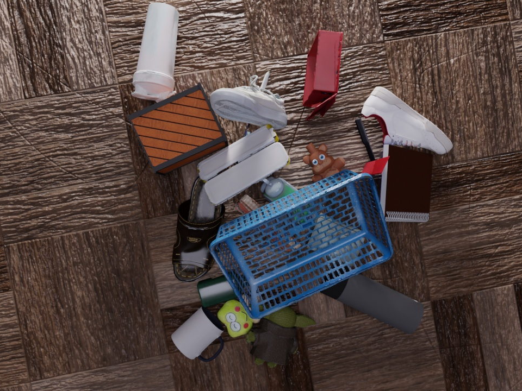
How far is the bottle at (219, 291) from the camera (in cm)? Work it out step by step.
Edges: (199, 295), (231, 286)
True size across the view ≈ 8.0 cm
Size in the image = √((231 - 199)² + (295 - 286)²) = 33 px
Focal length ≈ 500 px
Depth = focal length · true size / size in the image = 500 · 8.0 / 33 = 121.2 cm
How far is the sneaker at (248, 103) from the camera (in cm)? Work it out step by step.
Edges: (209, 100), (284, 100)
True size across the view ≈ 16.9 cm
Size in the image = 284 - 209 = 75 px
Depth = focal length · true size / size in the image = 500 · 16.9 / 75 = 112.7 cm
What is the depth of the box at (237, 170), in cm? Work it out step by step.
Edges: (204, 188), (281, 143)
True size across the view ≈ 20.6 cm
Size in the image = √((281 - 204)² + (188 - 143)²) = 89 px
Depth = focal length · true size / size in the image = 500 · 20.6 / 89 = 115.7 cm
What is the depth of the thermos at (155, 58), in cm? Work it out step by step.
Edges: (160, 2), (151, 100)
True size across the view ≈ 23.1 cm
Size in the image = √((160 - 151)² + (100 - 2)²) = 98 px
Depth = focal length · true size / size in the image = 500 · 23.1 / 98 = 117.9 cm
